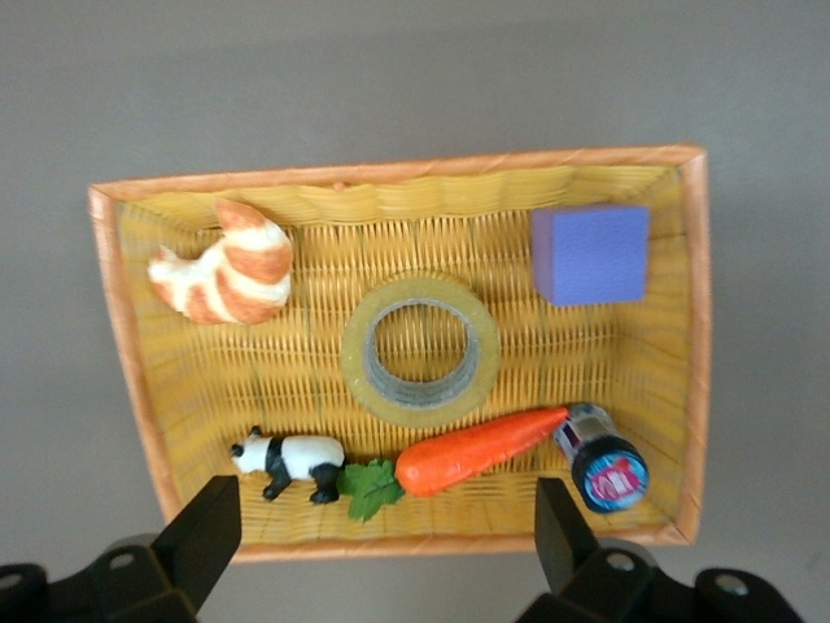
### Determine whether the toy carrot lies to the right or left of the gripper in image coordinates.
right

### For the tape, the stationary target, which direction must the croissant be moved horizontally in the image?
right

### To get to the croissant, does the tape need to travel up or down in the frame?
up

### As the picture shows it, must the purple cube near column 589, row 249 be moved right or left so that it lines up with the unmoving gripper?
left

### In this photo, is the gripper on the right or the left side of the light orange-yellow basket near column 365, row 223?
right

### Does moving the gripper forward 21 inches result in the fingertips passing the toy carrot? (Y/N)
Y

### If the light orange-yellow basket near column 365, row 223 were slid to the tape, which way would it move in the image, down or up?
down

